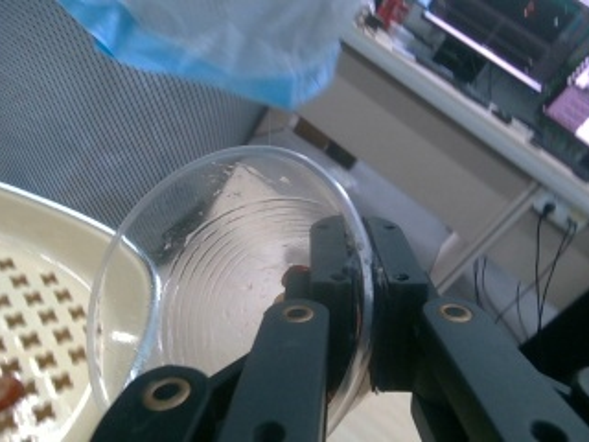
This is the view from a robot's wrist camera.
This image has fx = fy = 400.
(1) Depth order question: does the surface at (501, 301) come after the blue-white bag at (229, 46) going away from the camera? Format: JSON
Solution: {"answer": true}
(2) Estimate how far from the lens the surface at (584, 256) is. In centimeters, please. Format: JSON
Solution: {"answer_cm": 132.9}
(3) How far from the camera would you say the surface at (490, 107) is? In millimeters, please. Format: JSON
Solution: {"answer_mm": 1529}
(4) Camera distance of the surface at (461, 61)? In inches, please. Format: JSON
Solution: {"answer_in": 65.9}
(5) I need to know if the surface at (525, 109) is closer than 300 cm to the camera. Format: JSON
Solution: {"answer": true}
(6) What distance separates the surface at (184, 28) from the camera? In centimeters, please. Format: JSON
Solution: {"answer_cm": 19.6}
